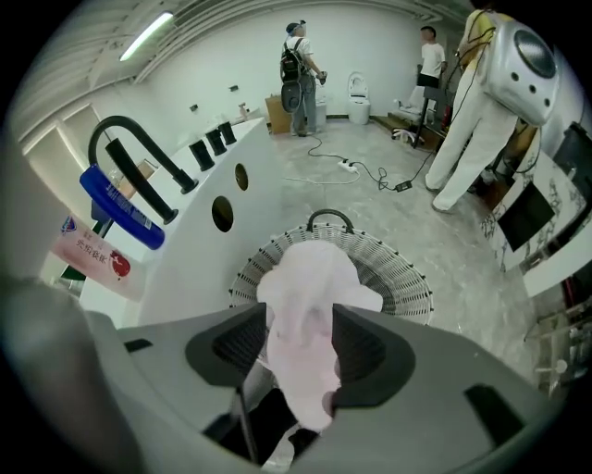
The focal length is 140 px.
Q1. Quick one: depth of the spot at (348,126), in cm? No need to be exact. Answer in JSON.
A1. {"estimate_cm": 220}

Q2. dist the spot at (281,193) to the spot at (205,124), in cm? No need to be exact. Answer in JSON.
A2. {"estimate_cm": 384}

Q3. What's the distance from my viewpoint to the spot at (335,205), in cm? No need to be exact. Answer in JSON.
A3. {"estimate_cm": 100}

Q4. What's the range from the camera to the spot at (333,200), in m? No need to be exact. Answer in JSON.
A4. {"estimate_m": 1.03}

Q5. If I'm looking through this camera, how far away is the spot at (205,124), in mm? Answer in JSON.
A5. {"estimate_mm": 2681}

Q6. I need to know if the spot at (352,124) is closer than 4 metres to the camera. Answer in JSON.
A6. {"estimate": true}

